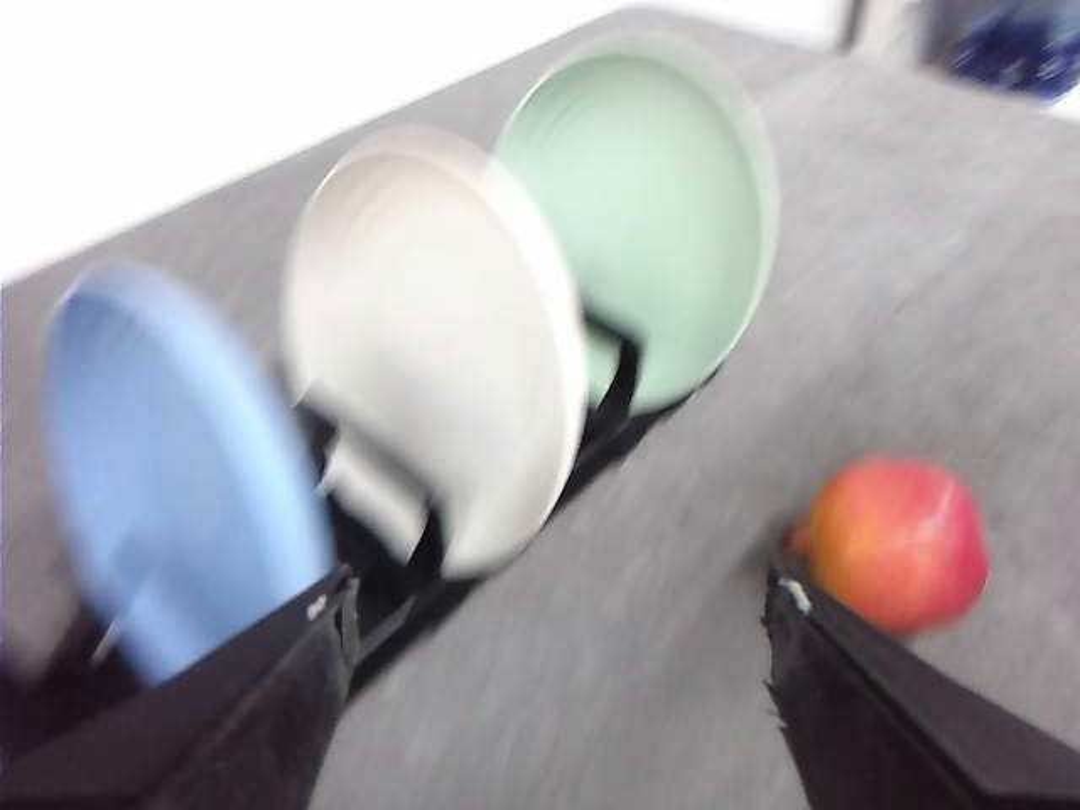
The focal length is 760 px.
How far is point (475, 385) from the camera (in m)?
0.383
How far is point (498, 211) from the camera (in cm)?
32.9
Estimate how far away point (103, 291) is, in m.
0.285
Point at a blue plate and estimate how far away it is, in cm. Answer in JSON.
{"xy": [193, 510], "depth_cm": 34.6}
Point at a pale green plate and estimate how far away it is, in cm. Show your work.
Position in the image: (638, 147)
Opposite edges: (582, 50), (735, 341)
Apparent span = sqrt((735 - 582)^2 + (341 - 50)^2) = 329 px
Actual span: about 18.6 cm
Distance from the camera = focal length * actual span / apparent span = 760 * 18.6 / 329 = 43.0 cm
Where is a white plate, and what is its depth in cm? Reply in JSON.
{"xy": [432, 319], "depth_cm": 39.3}
